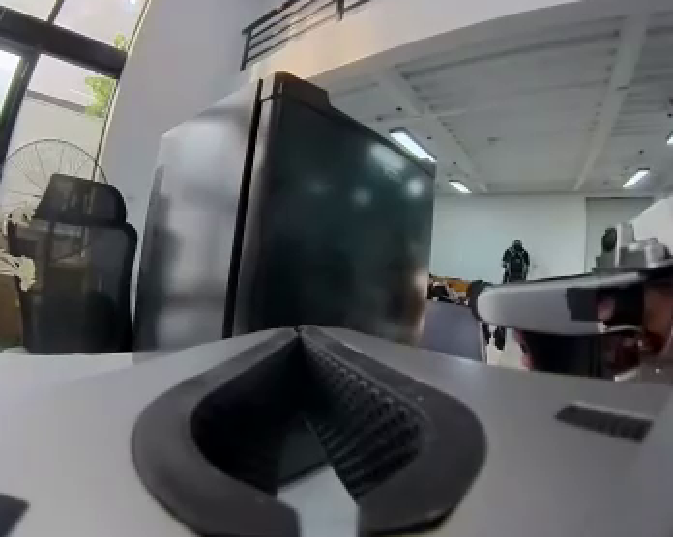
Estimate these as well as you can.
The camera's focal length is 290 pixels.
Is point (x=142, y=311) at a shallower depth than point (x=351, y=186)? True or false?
false

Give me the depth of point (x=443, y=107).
approximately 9.4 ft

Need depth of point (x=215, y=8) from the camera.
approximately 8.4 ft

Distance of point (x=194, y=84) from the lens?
approximately 8.8 ft

